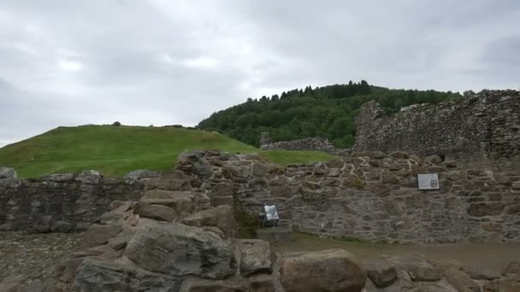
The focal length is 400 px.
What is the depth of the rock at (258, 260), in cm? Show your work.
Endpoints: (255, 239), (255, 274)
Actual size ≈ 28.5 cm
Size in pixels = 274 − 239 = 35 px
Distance from the camera = focal length × actual size ÷ size in pixels = 400 × 28.5 ÷ 35 = 325.7 cm
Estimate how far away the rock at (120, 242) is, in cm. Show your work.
Endpoints: (109, 247), (133, 233)
Actual size ≈ 24.3 cm
Size in pixels = √((133 − 109)² + (247 − 233)²) = 28 px
Distance from the camera = focal length × actual size ÷ size in pixels = 400 × 24.3 ÷ 28 = 347.1 cm
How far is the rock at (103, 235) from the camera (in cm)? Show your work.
Endpoints: (85, 233), (119, 233)
Actual size ≈ 34.7 cm
Size in pixels = 119 − 85 = 34 px
Distance from the camera = focal length × actual size ÷ size in pixels = 400 × 34.7 ÷ 34 = 408.2 cm
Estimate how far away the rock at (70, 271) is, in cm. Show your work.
Endpoints: (76, 258), (63, 282)
Actual size ≈ 25.1 cm
Size in pixels = √((76 − 63)² + (282 − 258)²) = 27 px
Distance from the camera = focal length × actual size ÷ size in pixels = 400 × 25.1 ÷ 27 = 371.9 cm
